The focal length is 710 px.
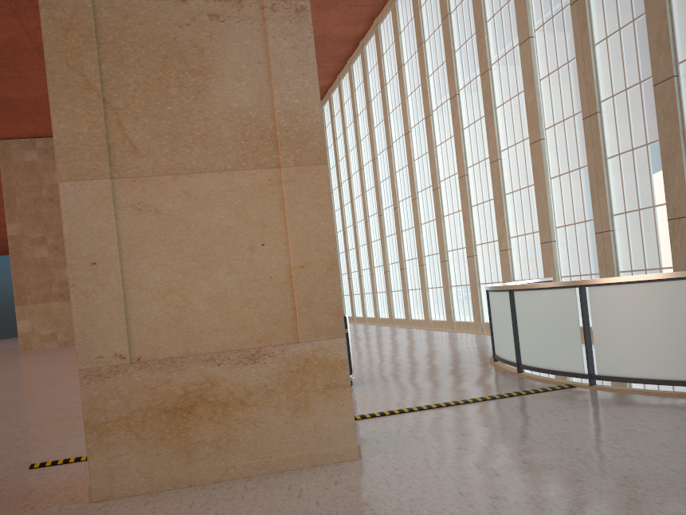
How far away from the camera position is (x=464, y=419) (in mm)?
9935

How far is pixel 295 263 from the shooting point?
8278 millimetres

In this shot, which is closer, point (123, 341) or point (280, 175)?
point (123, 341)

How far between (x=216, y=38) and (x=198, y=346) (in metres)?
3.56

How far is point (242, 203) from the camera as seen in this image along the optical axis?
822 centimetres

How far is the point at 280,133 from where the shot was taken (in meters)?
8.35

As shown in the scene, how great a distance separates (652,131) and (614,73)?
2358 millimetres

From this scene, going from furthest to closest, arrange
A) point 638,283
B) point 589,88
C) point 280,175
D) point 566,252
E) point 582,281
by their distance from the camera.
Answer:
point 566,252, point 589,88, point 582,281, point 638,283, point 280,175

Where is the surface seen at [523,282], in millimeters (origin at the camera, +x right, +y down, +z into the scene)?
(4954, 695, 19381)

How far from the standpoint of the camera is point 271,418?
26.5 ft

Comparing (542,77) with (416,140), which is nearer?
(542,77)

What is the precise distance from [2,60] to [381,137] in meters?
22.3

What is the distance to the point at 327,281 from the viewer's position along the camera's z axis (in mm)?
8345

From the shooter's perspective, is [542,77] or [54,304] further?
[54,304]

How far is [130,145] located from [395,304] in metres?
35.5

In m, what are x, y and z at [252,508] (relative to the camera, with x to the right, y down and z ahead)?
(-0.88, 2.43, 6.74)

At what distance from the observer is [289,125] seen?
838cm

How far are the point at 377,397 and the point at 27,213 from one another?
53.0m

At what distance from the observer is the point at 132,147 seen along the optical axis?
799cm

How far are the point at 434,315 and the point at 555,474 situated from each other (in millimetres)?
29650

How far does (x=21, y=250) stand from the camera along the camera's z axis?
2279 inches

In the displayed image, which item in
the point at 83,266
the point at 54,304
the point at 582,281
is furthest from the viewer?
the point at 54,304

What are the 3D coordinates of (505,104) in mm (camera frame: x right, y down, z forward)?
(6119, -5731, 26830)
